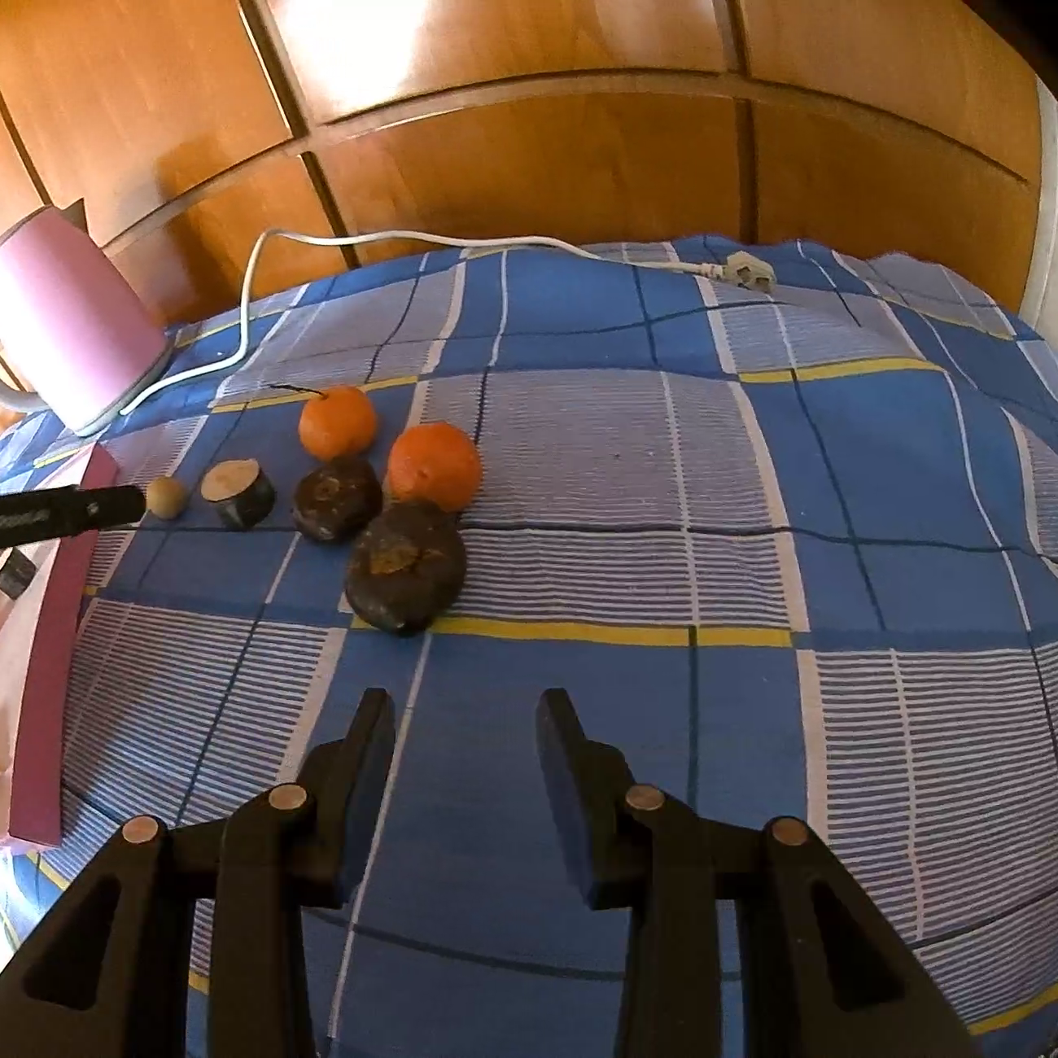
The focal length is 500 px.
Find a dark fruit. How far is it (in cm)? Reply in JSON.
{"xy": [409, 560], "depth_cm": 16.6}
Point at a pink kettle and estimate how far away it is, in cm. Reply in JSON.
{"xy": [70, 321], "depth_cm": 30.4}
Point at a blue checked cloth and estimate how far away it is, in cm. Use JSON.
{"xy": [807, 541], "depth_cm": 15.9}
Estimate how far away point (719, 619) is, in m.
0.15
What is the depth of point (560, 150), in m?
0.30
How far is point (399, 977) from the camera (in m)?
0.10
